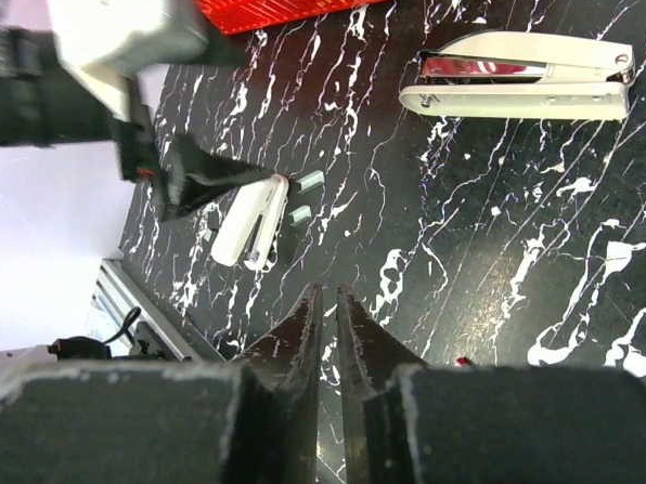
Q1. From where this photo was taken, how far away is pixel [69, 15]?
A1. 6 in.

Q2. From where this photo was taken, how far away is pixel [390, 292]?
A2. 14 in.

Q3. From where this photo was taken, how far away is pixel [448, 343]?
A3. 12 in.

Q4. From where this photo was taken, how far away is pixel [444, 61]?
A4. 12 in.

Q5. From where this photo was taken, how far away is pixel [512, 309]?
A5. 11 in.

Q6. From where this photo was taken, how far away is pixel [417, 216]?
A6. 13 in.

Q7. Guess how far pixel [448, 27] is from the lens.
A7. I'd estimate 13 in.

